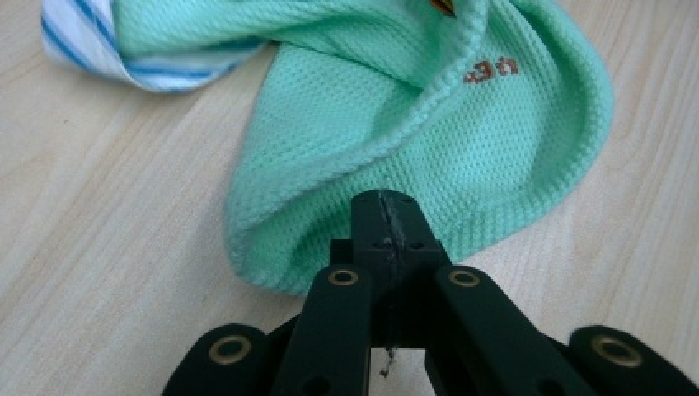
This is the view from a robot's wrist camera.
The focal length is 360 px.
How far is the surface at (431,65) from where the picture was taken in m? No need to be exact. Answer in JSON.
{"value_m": 0.11}
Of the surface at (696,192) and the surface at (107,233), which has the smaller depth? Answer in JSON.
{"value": "surface at (107,233)"}
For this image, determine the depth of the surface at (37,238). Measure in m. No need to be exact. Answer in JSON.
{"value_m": 0.10}
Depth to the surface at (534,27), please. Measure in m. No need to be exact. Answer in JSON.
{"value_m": 0.14}
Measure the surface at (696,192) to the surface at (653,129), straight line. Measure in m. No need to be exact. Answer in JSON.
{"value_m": 0.03}
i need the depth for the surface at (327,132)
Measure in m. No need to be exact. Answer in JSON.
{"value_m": 0.10}
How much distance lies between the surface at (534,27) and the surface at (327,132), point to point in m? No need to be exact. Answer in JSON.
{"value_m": 0.10}
